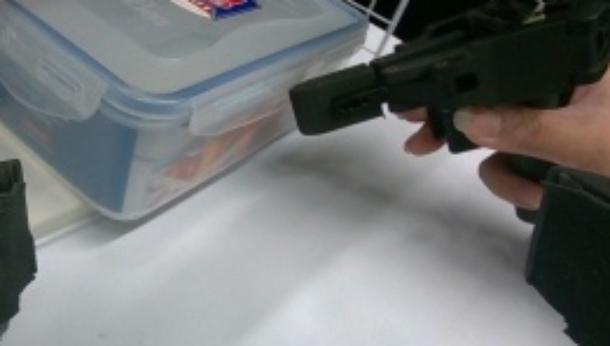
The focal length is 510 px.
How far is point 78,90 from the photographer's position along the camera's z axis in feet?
0.595

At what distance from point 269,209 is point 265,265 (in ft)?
0.130

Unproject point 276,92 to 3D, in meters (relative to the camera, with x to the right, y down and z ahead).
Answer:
(-0.014, -0.039, 0.243)

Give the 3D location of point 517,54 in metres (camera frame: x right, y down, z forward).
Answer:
(0.084, -0.047, 0.216)

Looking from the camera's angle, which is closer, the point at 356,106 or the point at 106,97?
the point at 106,97

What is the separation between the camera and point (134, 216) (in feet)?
0.694

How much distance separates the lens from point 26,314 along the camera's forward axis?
0.175 meters

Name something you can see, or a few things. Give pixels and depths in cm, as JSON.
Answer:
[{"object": "box", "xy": [157, 68], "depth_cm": 19.1}]

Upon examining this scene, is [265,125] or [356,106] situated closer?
[356,106]

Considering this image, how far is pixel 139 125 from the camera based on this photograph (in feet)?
0.577

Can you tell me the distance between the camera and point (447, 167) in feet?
1.249

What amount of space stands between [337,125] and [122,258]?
115mm

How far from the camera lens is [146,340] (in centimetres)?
18.7

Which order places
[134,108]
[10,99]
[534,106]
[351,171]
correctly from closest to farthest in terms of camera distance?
[134,108], [10,99], [534,106], [351,171]

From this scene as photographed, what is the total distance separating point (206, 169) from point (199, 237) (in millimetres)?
33

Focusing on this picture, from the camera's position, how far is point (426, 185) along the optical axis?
0.349 metres

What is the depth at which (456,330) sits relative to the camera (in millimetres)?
256

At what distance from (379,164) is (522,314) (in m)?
0.120
